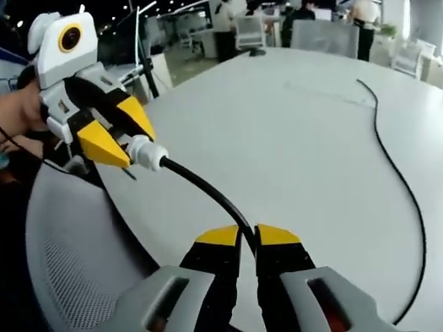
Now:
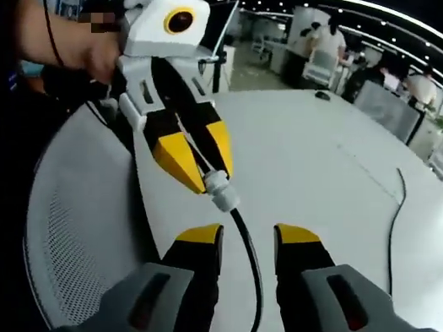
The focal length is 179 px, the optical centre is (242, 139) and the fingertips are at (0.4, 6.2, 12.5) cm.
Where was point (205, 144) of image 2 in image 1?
[119, 120]
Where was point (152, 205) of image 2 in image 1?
[139, 223]
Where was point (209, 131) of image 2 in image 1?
[120, 108]
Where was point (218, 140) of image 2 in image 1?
[131, 113]
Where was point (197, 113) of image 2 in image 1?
[108, 101]
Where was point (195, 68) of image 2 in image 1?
[101, 69]
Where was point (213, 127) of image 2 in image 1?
[124, 105]
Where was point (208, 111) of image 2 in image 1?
[117, 95]
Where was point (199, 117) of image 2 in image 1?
[111, 102]
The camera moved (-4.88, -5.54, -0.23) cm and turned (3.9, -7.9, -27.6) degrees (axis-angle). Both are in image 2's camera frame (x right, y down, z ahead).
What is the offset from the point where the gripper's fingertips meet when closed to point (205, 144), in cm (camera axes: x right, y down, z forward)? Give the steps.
In image 1: (119, 120)
Lens distortion: too large to triangulate
Depth ≈ 14.7 cm
Right of the camera = (x - centre x) * depth / focal length = (205 - 242) * 14.7 / 179 = -3.0 cm
Down from the camera = (y - centre y) * depth / focal length = (144 - 139) * 14.7 / 179 = 0.4 cm
Offset = (right, down, depth) - fingertips = (-3.0, 0.4, 14.7) - (0.4, 6.2, 12.5) = (-3.4, -5.8, 2.2) cm
Is that point where the fingertips would close? no
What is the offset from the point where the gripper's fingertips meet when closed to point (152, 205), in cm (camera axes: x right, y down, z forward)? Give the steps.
In image 1: (139, 223)
Lens distortion: too large to triangulate
Depth ≈ 27.3 cm
Right of the camera ≈ -15.9 cm
Down from the camera ≈ 11.8 cm
Offset = (right, down, depth) - fingertips = (-15.9, 11.8, 27.3) - (0.4, 6.2, 12.5) = (-16.3, 5.6, 14.8) cm
Is that point where the fingertips would close? no
